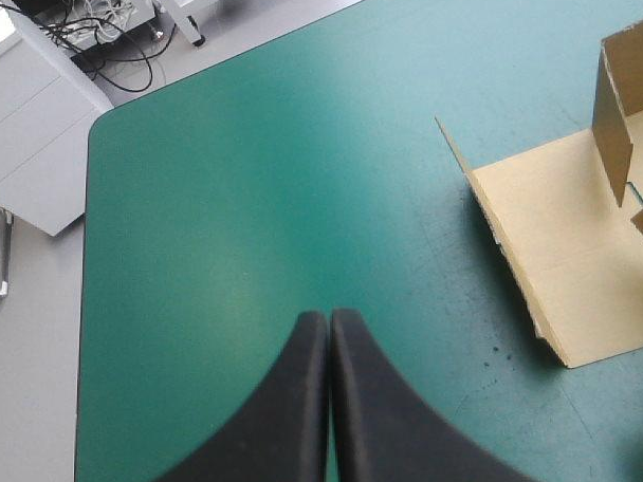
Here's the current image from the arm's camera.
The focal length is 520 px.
The estimated depth of the bench near (x=221, y=195) from the camera is 55.3 centimetres.
The nearer to the camera, of the surface at (x=74, y=200) and the surface at (x=625, y=345), is the surface at (x=625, y=345).
The camera is separated from the surface at (x=315, y=67) by 59.5 centimetres.
When the surface at (x=388, y=369) and the surface at (x=494, y=92) are compared by camera distance, the farther is the surface at (x=494, y=92).
Seen from the camera, the surface at (x=556, y=184) lies at a depth of 43.8 centimetres.
